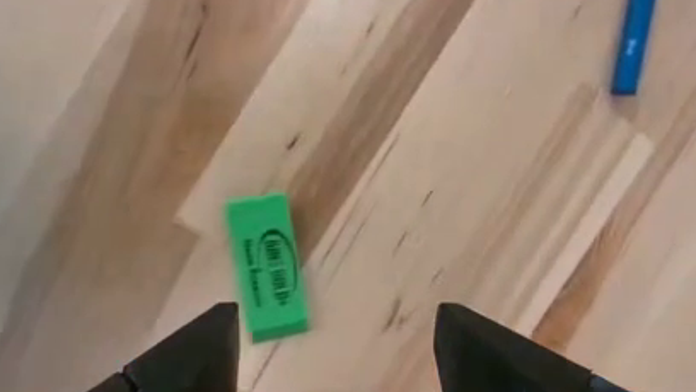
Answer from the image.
Q: If you measured from the camera, would the spot at pixel 545,288 or the spot at pixel 270,314 be closer?
A: The spot at pixel 270,314, I think.
Q: Guess how far the spot at pixel 326,358 is from the lens. Round it.
A: I'd say 19 cm.
Q: I'd like the distance from the camera to the spot at pixel 587,224. Round it.
A: 21 cm, roughly.
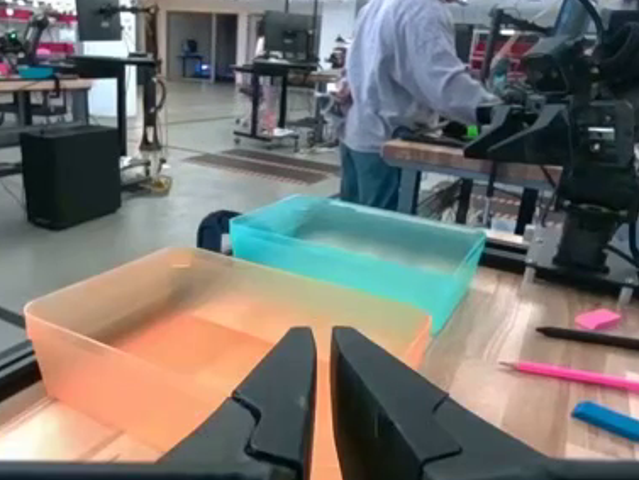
Q: If you measured from the camera, would the spot at pixel 272,453 or the spot at pixel 102,211 be closer?
A: The spot at pixel 272,453, I think.
Q: Guess how far the spot at pixel 346,370 is from the lens. Round it.
A: I'd say 9 cm.
Q: I'd like the distance from the camera to the spot at pixel 195,114. Round it.
A: 519 cm, roughly.
